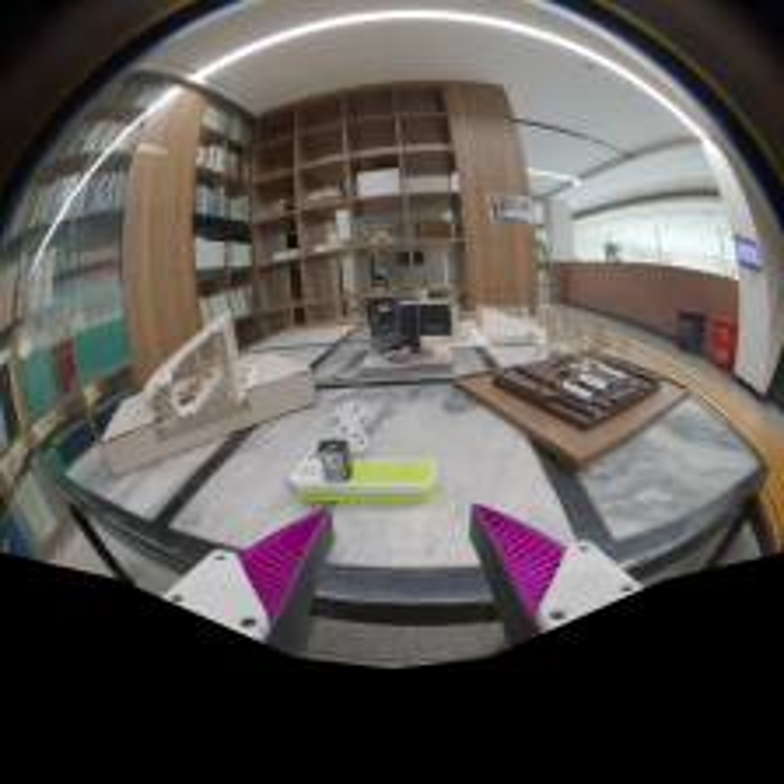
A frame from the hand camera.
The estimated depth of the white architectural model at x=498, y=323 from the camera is 129.0 centimeters.
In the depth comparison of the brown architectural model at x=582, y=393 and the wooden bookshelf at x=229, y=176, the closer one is the brown architectural model.
